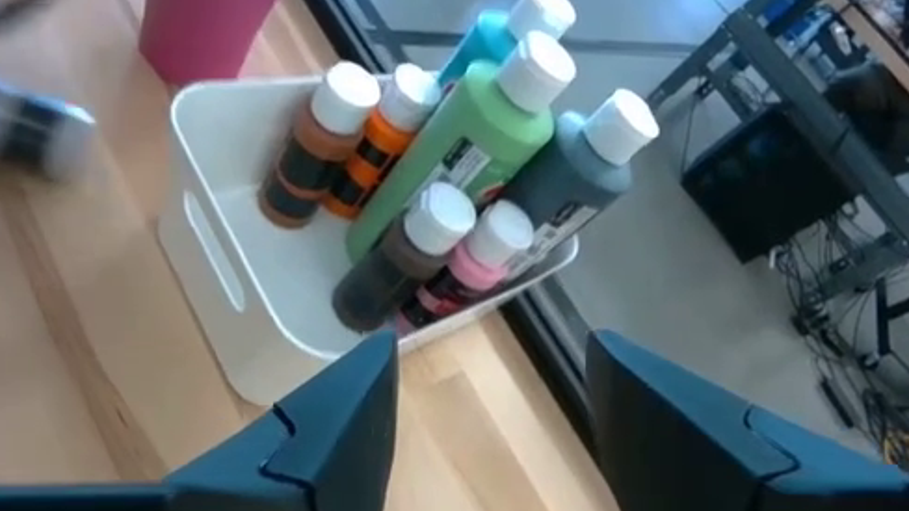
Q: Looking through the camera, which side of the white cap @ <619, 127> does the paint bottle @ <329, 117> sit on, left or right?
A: left
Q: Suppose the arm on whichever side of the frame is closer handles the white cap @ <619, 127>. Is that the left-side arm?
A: no
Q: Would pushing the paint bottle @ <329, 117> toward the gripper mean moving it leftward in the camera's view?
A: no
